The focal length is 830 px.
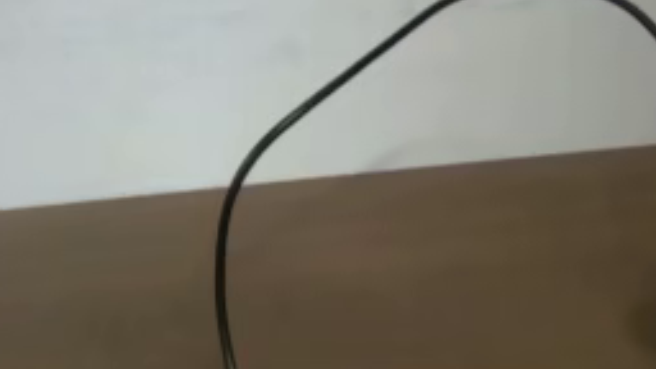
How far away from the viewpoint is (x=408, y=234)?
1.758ft

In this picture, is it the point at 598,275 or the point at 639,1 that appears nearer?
the point at 598,275

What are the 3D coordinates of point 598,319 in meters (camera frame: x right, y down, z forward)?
(0.141, 0.070, 0.421)

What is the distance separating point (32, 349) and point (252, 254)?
0.471 feet

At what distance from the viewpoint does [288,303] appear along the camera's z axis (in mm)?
480

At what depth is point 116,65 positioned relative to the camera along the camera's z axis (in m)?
0.621

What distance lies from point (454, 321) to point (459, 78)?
0.227 meters

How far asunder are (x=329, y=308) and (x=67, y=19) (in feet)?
0.971

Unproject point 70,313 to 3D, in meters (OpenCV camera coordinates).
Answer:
(-0.154, 0.079, 0.507)

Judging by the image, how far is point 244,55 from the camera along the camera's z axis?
61.0cm

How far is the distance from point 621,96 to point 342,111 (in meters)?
0.205

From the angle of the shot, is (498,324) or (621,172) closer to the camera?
(498,324)

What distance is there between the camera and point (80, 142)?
646 mm

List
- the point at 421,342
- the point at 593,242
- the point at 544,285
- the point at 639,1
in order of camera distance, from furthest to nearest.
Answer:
1. the point at 639,1
2. the point at 593,242
3. the point at 544,285
4. the point at 421,342

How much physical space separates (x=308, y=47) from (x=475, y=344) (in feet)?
0.900

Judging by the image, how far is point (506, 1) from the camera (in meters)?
0.583

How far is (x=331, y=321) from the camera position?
455 mm

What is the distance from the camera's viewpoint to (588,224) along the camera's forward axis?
516mm

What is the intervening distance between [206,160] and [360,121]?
0.121 m

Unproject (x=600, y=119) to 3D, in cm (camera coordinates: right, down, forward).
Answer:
(20.3, -4.8, 61.1)

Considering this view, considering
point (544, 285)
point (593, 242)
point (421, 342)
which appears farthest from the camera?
point (593, 242)

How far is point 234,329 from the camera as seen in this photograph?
46.5cm

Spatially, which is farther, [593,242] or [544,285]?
[593,242]
